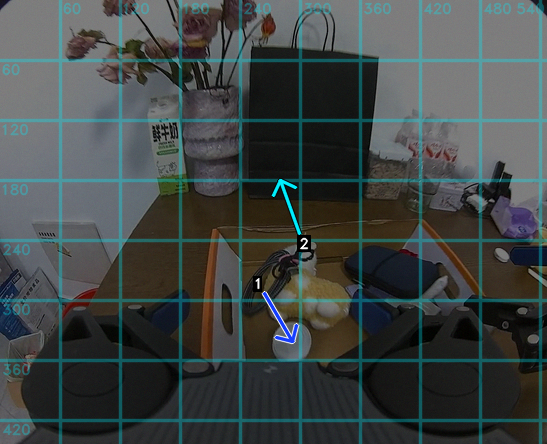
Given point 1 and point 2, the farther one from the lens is point 2.
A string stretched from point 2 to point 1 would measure 369 mm.
